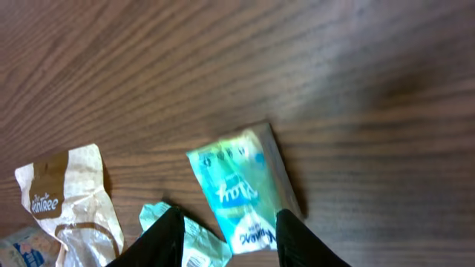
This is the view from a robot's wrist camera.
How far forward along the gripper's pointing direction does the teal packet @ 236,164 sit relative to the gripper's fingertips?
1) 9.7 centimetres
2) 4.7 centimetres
2
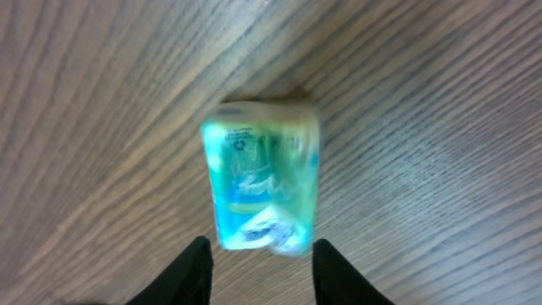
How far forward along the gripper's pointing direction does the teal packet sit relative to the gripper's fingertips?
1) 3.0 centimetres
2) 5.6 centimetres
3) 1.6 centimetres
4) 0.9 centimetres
1
